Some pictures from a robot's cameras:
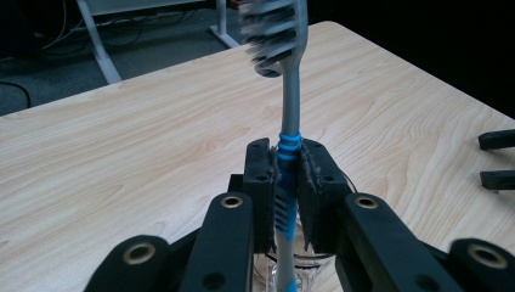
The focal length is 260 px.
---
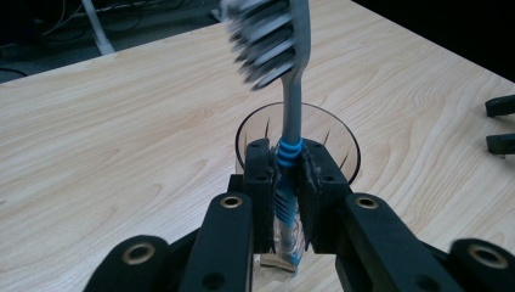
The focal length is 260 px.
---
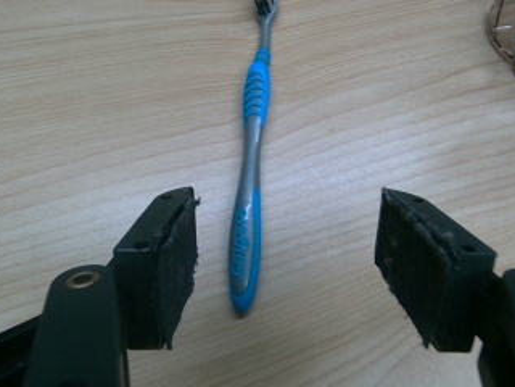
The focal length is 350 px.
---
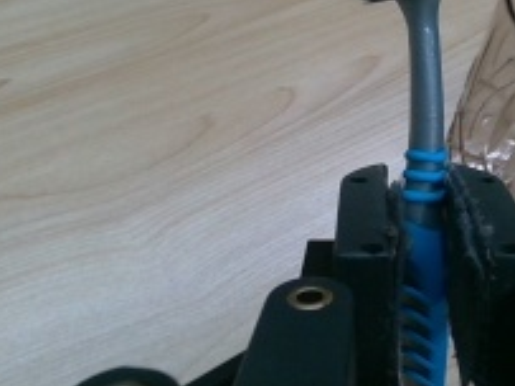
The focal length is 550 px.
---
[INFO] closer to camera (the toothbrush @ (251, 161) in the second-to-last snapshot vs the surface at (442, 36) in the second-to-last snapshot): The toothbrush @ (251, 161) in the second-to-last snapshot
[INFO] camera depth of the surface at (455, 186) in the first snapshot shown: 314 mm
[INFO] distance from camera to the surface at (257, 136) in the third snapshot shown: 156 mm
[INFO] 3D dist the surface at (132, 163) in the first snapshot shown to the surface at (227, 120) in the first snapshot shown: 128 mm
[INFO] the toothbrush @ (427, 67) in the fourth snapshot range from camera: 92 mm
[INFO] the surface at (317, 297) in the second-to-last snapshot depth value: 138 mm
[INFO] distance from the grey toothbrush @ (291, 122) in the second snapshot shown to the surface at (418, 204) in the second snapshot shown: 231 mm
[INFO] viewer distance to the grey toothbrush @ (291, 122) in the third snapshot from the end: 92 mm
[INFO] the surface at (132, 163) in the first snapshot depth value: 294 mm
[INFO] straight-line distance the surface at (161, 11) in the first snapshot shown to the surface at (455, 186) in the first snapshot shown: 2093 mm
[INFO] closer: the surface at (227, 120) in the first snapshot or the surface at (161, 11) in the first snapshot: The surface at (227, 120) in the first snapshot
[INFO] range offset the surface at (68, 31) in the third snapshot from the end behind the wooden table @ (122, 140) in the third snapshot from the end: 1298 mm
